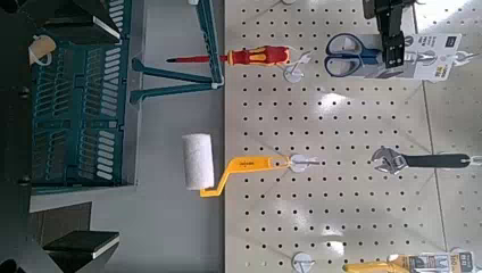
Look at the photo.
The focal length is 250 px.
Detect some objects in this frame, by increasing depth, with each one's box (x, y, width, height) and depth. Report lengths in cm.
- green plastic crate: [33, 0, 100, 187], 33.2 cm
- yellow paint roller: [183, 134, 108, 63], 35.8 cm
- yellow tool: [200, 156, 91, 41], 38.0 cm
- red screwdriver: [167, 46, 123, 20], 40.3 cm
- blue scissors: [324, 33, 57, 44], 40.9 cm

